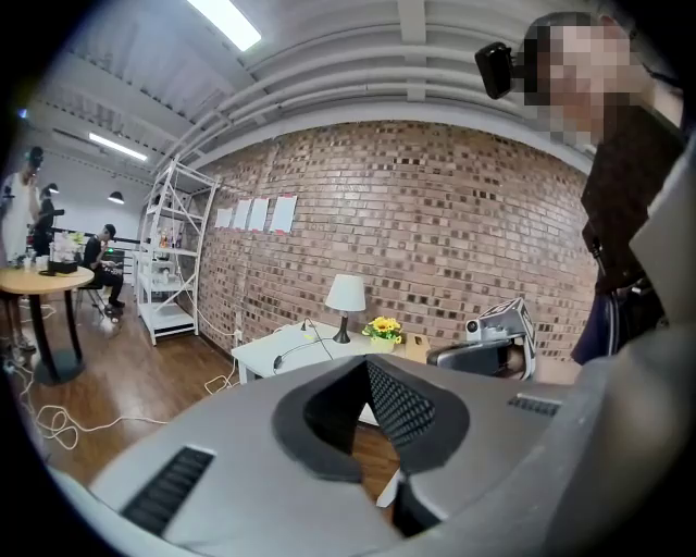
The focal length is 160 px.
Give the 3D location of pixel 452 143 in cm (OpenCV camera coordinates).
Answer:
(64.5, -90.5, 87.1)

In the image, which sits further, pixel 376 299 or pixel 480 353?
pixel 376 299

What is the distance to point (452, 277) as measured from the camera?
2.844 ft

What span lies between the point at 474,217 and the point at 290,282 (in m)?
1.284

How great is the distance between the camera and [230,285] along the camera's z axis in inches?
51.27

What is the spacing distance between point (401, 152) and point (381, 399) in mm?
1284

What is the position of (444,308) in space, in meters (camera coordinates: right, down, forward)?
(0.483, 0.205, 0.872)

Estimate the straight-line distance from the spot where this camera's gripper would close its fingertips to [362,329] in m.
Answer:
0.926

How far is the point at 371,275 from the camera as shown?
3.236 ft

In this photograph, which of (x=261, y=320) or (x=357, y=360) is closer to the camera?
(x=357, y=360)

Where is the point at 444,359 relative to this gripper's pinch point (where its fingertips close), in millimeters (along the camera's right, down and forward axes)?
(65, 22, 14)

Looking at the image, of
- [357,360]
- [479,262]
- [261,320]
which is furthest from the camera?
[261,320]

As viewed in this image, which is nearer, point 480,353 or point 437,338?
point 480,353

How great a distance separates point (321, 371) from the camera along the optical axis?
8.4 centimetres

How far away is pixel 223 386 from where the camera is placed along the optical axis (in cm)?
96.0

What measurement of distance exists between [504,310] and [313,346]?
748 millimetres

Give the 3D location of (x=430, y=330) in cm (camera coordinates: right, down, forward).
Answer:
(40.8, 33.6, 88.6)

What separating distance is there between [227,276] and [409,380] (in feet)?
5.861

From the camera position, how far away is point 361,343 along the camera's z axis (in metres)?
0.859

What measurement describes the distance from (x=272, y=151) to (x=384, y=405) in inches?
75.55

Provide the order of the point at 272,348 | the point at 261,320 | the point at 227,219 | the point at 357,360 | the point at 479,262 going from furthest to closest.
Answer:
the point at 227,219 → the point at 261,320 → the point at 479,262 → the point at 272,348 → the point at 357,360

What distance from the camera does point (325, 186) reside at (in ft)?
3.572

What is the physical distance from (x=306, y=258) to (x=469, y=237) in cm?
104.9

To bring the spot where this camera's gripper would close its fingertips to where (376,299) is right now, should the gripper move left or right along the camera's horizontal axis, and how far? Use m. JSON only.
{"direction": "right", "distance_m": 0.093}

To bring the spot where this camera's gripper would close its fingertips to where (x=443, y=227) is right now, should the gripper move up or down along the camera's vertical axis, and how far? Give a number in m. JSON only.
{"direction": "up", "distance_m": 0.318}

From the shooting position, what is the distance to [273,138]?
127.5cm

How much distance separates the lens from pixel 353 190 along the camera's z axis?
103.4 cm
